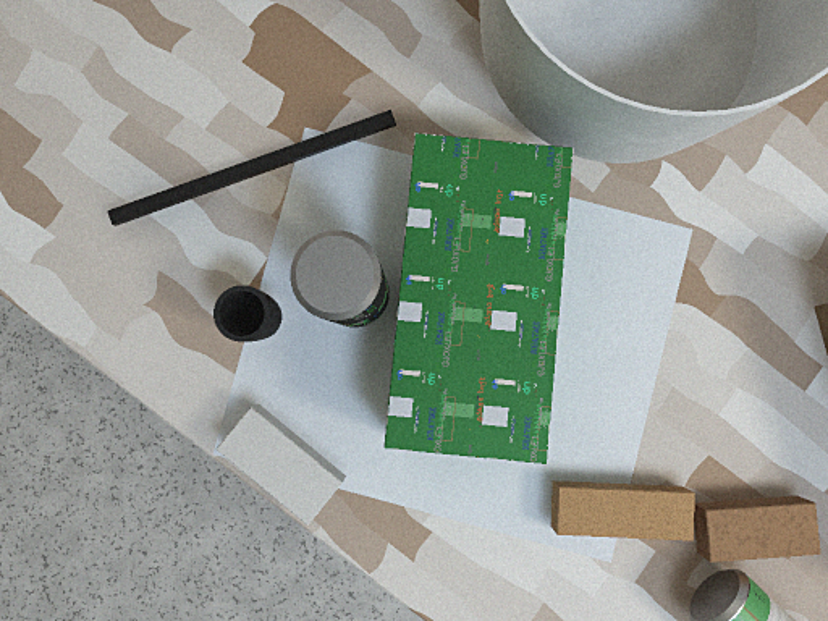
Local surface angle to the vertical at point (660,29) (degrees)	90
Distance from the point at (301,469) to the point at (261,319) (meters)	0.119
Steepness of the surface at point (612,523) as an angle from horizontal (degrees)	0
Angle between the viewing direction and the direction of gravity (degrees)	3
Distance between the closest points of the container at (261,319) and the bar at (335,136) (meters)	0.087
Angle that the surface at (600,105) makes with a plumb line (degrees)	3
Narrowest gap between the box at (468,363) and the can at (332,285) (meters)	0.009
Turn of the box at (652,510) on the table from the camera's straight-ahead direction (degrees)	87
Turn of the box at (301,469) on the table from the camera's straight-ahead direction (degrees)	50
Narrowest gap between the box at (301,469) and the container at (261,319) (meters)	0.047
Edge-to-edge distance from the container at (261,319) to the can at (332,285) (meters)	0.030
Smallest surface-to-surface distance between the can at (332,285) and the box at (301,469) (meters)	0.086
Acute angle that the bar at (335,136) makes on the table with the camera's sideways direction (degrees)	20
